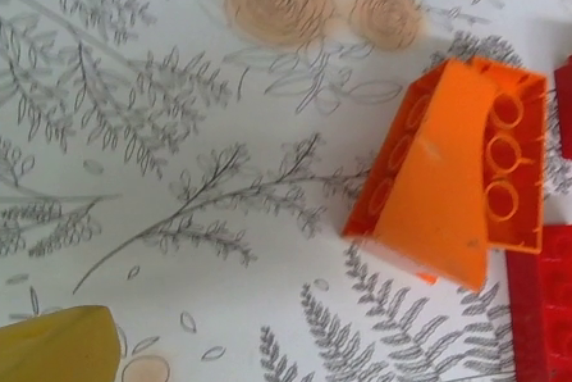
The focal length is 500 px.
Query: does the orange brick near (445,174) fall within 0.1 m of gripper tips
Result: Yes.
